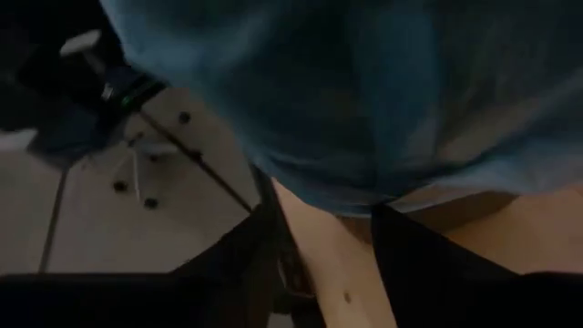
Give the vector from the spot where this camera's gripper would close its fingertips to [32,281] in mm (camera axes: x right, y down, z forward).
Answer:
(-43, -4, -73)

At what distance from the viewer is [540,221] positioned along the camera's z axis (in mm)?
228

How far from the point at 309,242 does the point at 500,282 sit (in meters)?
0.23

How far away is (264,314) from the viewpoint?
0.09 m

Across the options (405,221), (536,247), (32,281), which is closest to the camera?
(32,281)

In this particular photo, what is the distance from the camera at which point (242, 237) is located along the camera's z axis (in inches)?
3.05

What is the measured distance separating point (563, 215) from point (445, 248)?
9.17 inches

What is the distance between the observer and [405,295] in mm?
77

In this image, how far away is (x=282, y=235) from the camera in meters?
0.28

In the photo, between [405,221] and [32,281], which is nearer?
[32,281]

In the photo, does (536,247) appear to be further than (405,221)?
Yes

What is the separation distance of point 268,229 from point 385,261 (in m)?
0.04

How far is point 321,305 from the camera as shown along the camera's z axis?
0.25 metres

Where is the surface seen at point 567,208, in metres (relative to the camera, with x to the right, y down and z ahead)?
(0.212, 0.032, 0.225)

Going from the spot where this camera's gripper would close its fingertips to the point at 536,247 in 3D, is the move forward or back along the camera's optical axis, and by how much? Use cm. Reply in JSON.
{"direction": "forward", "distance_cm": 11.0}

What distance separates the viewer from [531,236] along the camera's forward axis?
8.83 inches

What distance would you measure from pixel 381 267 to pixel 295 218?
19.9cm

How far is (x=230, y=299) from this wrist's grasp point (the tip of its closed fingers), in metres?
0.06

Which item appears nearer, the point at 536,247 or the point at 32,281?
the point at 32,281

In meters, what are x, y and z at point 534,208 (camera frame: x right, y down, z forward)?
(0.194, 0.033, 0.235)

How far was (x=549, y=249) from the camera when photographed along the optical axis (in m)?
0.22

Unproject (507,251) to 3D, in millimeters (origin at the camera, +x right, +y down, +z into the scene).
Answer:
(164, 65, 224)

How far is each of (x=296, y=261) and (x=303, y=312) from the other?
1.67 inches

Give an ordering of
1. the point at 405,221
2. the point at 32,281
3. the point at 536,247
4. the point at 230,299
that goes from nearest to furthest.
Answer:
the point at 32,281 < the point at 230,299 < the point at 405,221 < the point at 536,247

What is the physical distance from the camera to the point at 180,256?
1358mm

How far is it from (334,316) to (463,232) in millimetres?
125
